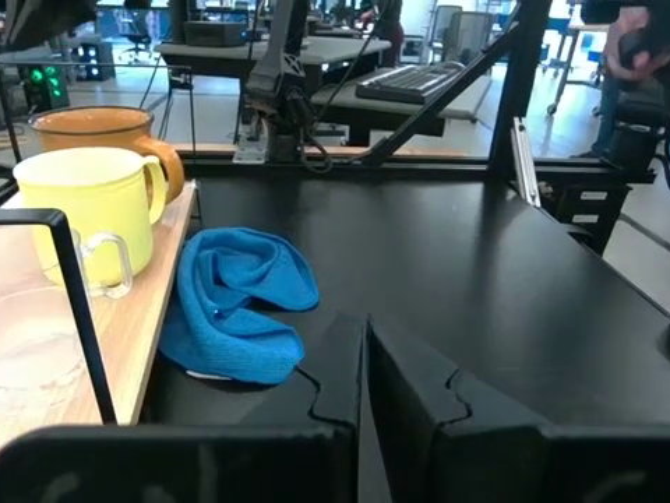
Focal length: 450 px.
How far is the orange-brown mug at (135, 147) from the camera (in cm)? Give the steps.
Real size ≈ 13.1 cm
Edge pixels: (51, 111), (182, 167)
Size in the image = √((182 − 51)² + (167 − 111)²) = 142 px
Distance from the camera = focal length × real size ÷ size in the image = 450 × 13.1 ÷ 142 = 41.5 cm
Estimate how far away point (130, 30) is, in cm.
409.0
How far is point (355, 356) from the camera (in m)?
0.079
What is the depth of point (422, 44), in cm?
408.0
